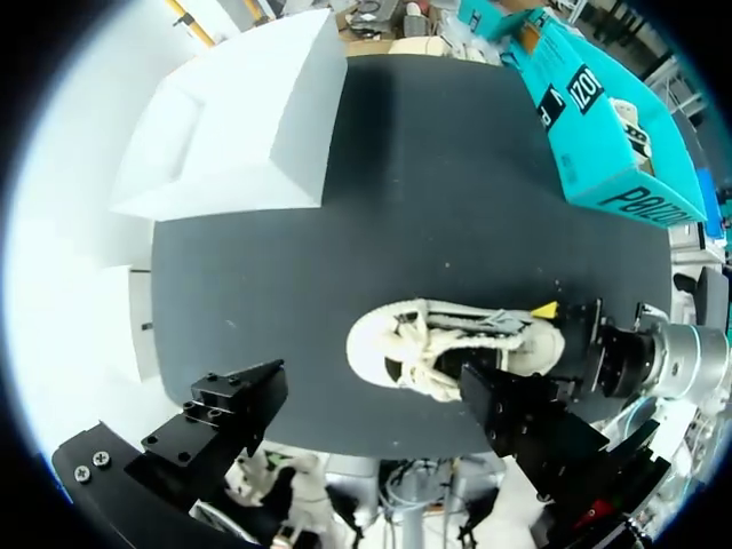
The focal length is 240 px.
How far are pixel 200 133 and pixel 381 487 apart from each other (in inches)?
53.25

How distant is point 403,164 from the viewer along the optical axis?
294mm

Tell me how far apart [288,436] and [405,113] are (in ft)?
1.735

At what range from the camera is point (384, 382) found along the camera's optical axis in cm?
24.9

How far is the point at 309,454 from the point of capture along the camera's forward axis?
108.7 cm

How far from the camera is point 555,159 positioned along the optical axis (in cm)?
26.4

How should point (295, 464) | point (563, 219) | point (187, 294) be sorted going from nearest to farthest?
point (563, 219) < point (187, 294) < point (295, 464)

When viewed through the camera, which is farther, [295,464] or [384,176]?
[295,464]

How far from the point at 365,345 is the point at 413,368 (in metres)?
0.057

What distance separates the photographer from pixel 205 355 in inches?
12.99

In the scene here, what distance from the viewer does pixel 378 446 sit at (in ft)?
0.972

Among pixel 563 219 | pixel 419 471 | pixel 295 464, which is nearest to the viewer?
pixel 563 219

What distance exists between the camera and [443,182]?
28.8 centimetres

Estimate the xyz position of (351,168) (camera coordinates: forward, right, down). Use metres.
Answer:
(0.301, -0.028, -0.151)

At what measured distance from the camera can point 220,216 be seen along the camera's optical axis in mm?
322

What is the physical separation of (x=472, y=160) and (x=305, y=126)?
220 mm

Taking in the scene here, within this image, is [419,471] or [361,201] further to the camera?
[419,471]

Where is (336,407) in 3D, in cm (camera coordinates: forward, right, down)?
(30.3, -5.0, 17.7)

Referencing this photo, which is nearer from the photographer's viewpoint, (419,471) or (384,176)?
(384,176)

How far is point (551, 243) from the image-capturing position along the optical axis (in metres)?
0.270

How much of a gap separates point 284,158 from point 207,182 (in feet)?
0.299

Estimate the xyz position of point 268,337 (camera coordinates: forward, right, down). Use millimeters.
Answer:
(314, -148, 81)

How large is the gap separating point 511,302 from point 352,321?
0.209m
